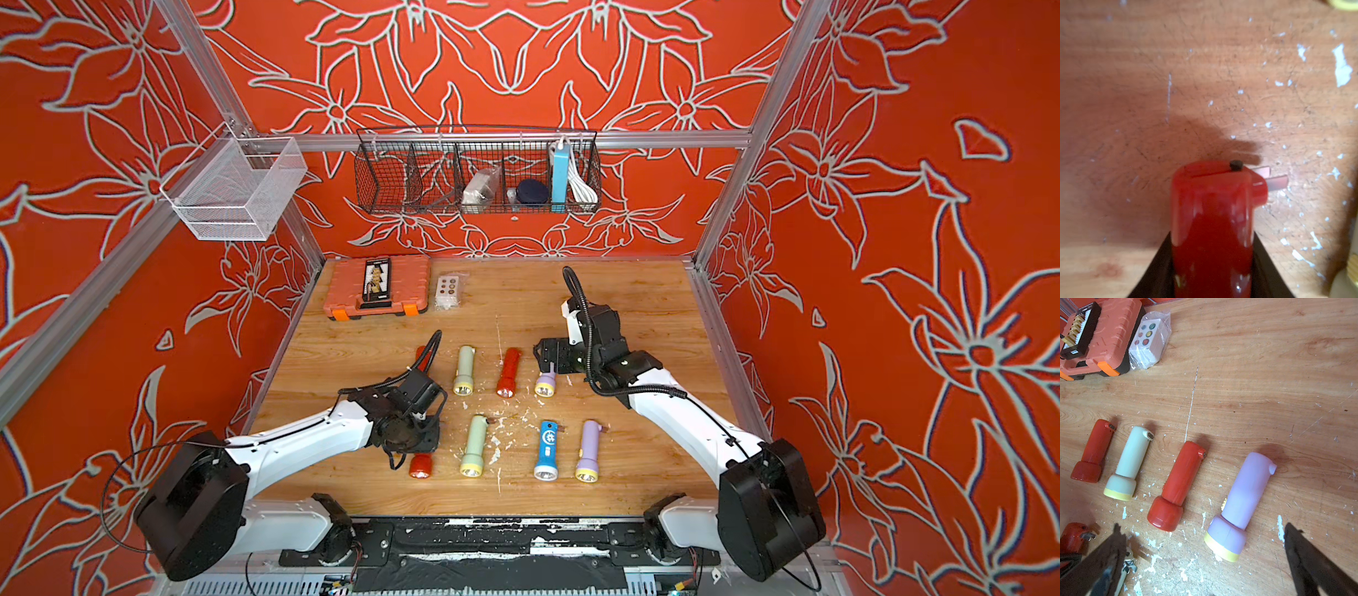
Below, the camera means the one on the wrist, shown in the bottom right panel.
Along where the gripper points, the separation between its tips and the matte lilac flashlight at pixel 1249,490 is 0.099 m.
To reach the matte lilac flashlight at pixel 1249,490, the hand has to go right.
